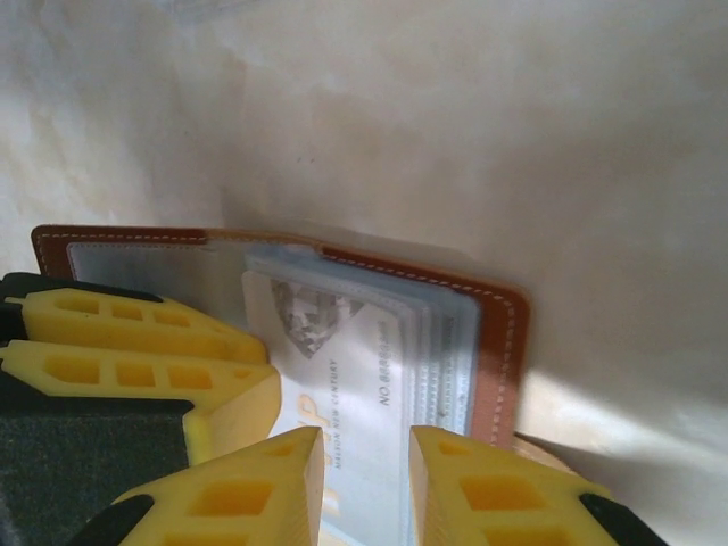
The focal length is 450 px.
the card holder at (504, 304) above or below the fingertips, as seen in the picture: above
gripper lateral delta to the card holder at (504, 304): 31 mm right
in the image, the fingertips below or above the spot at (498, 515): above
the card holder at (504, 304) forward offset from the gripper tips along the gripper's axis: 20 mm
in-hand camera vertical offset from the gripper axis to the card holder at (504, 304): 23 mm up
